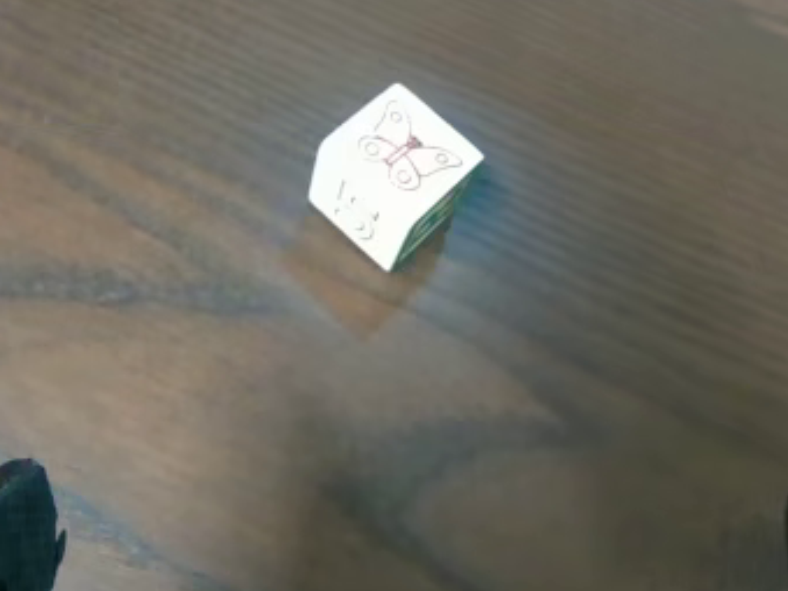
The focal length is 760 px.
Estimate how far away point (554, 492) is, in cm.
18.8
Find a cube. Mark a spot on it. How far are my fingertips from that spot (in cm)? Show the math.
Where the fingertips would meet: pixel (407, 518), depth ≈ 9.5 cm
Cube: pixel (398, 164), depth ≈ 18.6 cm
Ahead = object depth - fingertip depth = 18.6 - 9.5 = 9.1 cm
Right of the fingertips ≈ -0.2 cm
Down from the fingertips ≈ -5.4 cm
Distance = √(ahead² + right² + down²) = √(9.1² + (-0.2)² + (-5.4)²) = 10.6 cm
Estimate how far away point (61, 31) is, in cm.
21.6
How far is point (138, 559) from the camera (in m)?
0.162
